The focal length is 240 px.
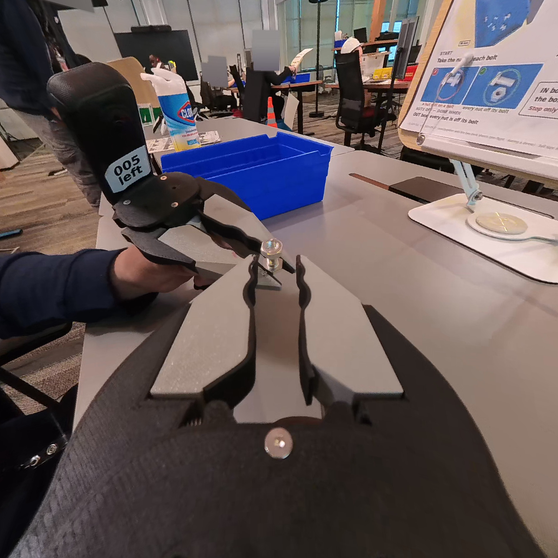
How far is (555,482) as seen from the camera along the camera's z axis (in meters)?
0.16

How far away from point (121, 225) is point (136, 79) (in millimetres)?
1723

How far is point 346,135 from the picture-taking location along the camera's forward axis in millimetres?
3326

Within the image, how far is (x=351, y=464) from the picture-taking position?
0.153 ft

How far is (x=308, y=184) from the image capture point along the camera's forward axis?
456 mm

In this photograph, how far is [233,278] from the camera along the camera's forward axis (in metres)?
0.11

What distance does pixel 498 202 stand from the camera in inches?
16.86

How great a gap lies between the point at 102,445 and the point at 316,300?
0.248ft

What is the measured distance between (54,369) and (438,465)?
1578mm

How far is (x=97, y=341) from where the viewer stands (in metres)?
0.27

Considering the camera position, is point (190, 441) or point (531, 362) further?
point (531, 362)

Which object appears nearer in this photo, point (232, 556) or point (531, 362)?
point (232, 556)

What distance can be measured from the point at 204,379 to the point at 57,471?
0.107 feet

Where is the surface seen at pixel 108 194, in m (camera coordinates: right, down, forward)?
(-0.142, -0.071, 0.198)

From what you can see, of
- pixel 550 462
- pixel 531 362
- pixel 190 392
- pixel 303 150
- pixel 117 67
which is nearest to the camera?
pixel 190 392

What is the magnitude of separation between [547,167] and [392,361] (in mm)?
299

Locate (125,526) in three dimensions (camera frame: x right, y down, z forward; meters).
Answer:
(-0.025, 0.041, 0.039)

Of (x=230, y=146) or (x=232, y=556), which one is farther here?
(x=230, y=146)

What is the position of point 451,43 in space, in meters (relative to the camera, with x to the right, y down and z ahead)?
(0.219, -0.299, 0.301)

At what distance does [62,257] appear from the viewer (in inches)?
11.13

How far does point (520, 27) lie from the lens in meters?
0.25

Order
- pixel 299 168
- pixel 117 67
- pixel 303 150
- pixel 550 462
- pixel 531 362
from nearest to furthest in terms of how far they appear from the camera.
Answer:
pixel 550 462 < pixel 531 362 < pixel 299 168 < pixel 303 150 < pixel 117 67

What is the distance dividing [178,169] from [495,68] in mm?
517
